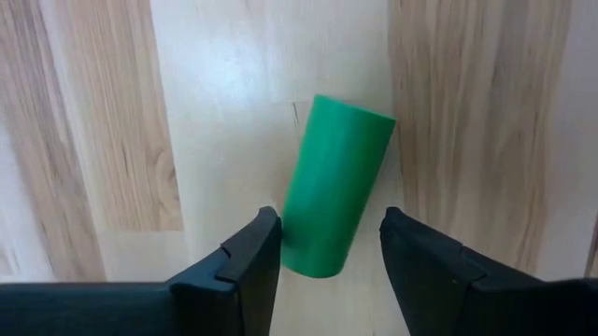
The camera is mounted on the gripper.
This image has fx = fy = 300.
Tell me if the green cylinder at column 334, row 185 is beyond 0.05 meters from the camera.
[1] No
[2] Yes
2
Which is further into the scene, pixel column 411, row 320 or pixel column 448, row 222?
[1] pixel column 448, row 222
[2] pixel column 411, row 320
1
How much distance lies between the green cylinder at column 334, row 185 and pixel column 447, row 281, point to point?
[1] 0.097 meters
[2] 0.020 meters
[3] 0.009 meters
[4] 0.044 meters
4
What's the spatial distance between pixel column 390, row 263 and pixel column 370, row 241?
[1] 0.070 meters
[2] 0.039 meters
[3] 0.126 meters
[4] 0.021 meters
2
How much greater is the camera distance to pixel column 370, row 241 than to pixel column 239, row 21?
0.021 meters
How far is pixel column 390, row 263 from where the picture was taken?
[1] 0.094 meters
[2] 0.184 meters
1
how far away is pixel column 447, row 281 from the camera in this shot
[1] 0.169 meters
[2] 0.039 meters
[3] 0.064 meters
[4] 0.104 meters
3
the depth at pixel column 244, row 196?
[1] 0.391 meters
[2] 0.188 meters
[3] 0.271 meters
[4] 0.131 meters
4
